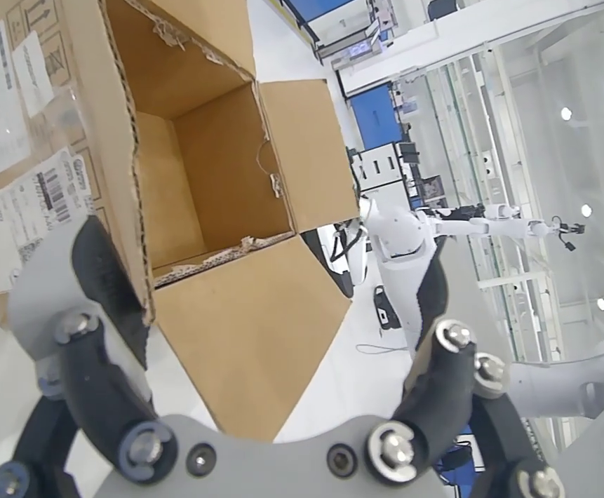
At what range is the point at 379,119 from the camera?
7.439 m

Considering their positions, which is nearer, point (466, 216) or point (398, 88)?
point (466, 216)

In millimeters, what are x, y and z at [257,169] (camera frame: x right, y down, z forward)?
(-64, -116, 476)

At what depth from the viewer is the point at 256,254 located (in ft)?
1.148

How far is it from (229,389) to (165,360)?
229 mm

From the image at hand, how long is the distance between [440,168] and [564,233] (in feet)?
22.233

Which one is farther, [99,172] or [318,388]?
[318,388]

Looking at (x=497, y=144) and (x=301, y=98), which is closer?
(x=301, y=98)

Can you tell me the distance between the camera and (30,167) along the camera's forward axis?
207mm

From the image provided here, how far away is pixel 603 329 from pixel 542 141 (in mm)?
4388

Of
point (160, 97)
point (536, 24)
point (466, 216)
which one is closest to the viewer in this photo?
point (160, 97)

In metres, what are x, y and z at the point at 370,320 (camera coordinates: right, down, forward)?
(0.863, 0.911, 4.431)

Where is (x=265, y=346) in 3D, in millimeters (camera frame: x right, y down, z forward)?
(-30, 80, 277)

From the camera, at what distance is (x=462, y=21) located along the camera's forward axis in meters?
5.949

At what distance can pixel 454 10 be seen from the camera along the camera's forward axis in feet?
19.942

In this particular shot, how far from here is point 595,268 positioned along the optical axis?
7477 millimetres

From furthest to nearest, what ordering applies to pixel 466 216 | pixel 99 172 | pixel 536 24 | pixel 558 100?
pixel 558 100, pixel 536 24, pixel 466 216, pixel 99 172

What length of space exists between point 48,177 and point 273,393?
220 mm

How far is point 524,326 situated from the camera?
27.612 ft

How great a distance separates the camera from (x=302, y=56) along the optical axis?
4.678 meters

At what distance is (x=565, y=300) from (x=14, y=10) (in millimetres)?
9955

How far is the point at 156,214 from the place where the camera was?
1.452 ft

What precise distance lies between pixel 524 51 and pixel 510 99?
971mm
